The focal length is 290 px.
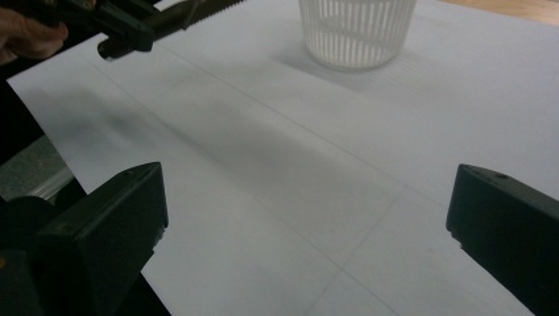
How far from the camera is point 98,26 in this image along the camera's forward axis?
0.22 meters

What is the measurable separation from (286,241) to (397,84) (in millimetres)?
214

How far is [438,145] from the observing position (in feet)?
0.87

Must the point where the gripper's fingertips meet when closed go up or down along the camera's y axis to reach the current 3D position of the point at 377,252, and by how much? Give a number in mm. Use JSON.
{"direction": "down", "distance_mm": 65}

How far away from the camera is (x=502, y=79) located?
30.2 cm

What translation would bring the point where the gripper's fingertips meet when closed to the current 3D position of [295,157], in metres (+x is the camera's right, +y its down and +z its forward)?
(0.008, -0.007, 0.169)

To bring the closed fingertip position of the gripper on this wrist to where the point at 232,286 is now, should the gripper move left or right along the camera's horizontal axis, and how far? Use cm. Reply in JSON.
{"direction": "left", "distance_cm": 4.4}

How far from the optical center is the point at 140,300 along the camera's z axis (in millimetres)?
222

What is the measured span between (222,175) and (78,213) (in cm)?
21.9

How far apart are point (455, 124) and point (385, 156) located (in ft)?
0.26

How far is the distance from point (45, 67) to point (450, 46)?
0.59 metres

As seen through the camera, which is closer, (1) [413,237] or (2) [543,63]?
(1) [413,237]

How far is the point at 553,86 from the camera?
11.32 inches

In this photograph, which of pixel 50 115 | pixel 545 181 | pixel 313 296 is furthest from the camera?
pixel 50 115

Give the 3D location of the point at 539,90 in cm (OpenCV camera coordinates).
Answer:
(26.3, -6.8, 28.7)

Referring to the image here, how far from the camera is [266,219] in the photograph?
9.71 inches

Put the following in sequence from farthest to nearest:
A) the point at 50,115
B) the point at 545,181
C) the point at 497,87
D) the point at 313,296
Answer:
the point at 50,115
the point at 497,87
the point at 545,181
the point at 313,296

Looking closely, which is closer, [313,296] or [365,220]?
[313,296]

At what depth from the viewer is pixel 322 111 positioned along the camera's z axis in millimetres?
313

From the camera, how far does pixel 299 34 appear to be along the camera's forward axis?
40.8 cm

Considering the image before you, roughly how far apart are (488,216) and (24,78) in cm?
59.7

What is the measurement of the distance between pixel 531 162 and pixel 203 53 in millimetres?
402

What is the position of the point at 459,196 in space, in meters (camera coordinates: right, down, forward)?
(0.055, 0.012, 0.087)

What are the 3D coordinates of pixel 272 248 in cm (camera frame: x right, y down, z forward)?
(-0.5, 7.3, 23.1)

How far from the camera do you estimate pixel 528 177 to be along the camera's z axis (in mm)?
235

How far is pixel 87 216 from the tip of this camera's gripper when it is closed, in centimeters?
7.2

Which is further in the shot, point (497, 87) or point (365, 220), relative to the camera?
point (497, 87)
